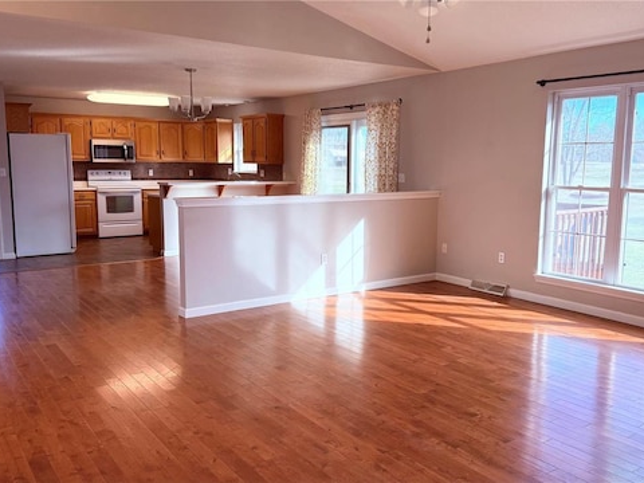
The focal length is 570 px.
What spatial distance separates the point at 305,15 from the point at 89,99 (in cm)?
589

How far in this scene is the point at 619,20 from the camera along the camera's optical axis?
4360 mm

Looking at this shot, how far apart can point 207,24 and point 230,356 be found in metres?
2.67

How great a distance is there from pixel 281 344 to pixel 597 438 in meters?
2.26

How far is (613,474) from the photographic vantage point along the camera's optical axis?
2504mm

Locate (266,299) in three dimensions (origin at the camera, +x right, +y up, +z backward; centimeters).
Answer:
(-53, -56, -546)

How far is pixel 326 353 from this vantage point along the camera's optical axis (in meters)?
4.11

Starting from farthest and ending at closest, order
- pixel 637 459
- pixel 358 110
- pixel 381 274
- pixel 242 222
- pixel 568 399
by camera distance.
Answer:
pixel 358 110 → pixel 381 274 → pixel 242 222 → pixel 568 399 → pixel 637 459

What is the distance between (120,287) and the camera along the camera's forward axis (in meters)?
6.14

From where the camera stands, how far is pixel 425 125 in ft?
21.7

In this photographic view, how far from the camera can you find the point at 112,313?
5.14 metres

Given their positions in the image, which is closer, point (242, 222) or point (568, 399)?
point (568, 399)

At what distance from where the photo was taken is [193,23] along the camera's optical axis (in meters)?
4.58

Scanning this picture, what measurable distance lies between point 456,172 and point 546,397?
11.2ft

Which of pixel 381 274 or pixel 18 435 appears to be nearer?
pixel 18 435

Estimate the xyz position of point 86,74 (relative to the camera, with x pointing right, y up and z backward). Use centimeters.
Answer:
(-278, 197, -674)

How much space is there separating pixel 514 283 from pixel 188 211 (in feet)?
11.0

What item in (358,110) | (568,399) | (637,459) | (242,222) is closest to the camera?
(637,459)

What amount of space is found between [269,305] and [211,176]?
6633 mm

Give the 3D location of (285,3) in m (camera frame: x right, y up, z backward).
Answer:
(-0.33, 2.11, -5.05)

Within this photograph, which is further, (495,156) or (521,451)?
(495,156)

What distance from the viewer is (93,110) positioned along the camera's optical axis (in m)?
10.2

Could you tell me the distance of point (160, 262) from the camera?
758 centimetres
